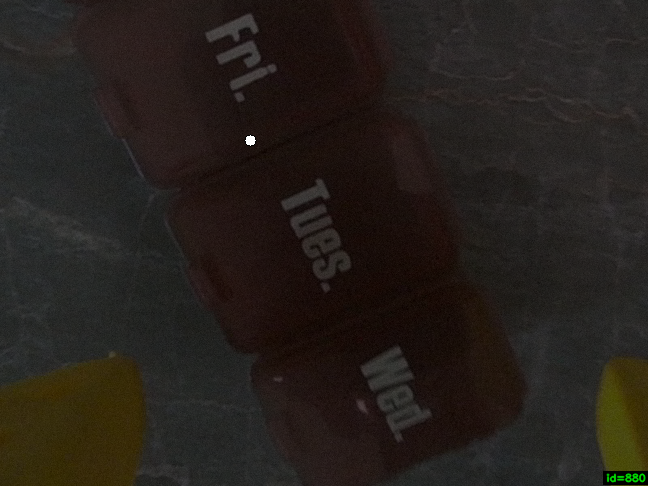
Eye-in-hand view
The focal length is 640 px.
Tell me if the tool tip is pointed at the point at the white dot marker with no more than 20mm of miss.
Nope.
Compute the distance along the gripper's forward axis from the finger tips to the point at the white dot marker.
16mm.
